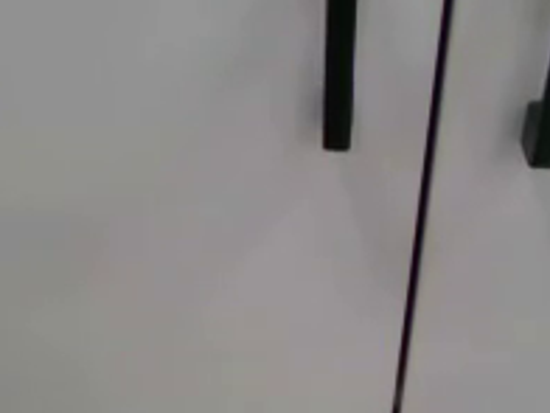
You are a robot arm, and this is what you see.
Q: The point at x=94, y=26 is how far from the camera? [metres] Reply in plain English.
A: From where the picture was taken, the point at x=94, y=26 is about 0.383 m away.
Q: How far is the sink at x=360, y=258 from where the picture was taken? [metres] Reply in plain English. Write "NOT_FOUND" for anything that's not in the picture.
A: NOT_FOUND
Q: Report the point-to-point distance between the cabinet doors at x=49, y=330 and the point at x=385, y=386. [metres] Reply in plain English. Write "NOT_FOUND" for anything that's not in the picture.
A: As the crow flies, the cabinet doors at x=49, y=330 to the point at x=385, y=386 is 0.187 m.
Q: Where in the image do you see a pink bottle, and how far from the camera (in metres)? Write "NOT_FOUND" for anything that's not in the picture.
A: NOT_FOUND
